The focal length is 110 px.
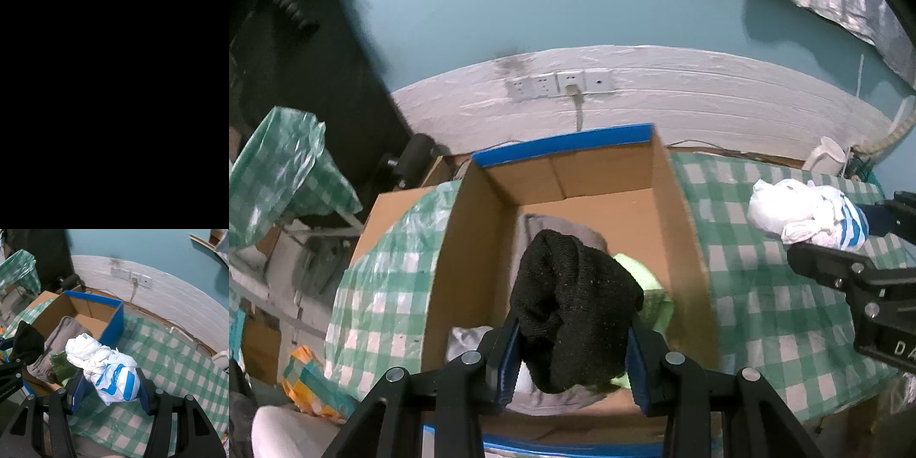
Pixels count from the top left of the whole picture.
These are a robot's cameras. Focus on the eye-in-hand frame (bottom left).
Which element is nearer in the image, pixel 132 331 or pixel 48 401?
pixel 48 401

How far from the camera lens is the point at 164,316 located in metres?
0.80

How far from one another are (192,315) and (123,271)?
0.60 m

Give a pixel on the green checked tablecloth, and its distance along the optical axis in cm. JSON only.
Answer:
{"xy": [177, 362], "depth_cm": 30.4}

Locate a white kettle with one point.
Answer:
(224, 358)

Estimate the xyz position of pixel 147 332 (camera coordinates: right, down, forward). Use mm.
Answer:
(106, -36, 338)

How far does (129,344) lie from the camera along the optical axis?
12.42 inches

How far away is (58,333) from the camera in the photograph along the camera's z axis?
277 mm

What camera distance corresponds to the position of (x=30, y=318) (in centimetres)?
40.7

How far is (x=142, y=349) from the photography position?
12.52 inches

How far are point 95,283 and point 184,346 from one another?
3.201ft

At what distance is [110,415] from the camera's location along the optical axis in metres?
0.23

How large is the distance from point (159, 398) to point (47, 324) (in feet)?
1.20

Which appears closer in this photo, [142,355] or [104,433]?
[104,433]

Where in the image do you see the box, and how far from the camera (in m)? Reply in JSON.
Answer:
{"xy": [113, 317], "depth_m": 0.233}

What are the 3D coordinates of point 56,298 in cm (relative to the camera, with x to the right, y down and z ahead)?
(-19.1, -14.9, 30.2)

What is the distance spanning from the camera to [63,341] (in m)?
0.26

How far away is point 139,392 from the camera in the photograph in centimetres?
9.1

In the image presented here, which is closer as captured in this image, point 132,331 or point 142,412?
point 142,412

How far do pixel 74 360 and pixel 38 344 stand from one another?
0.281 feet
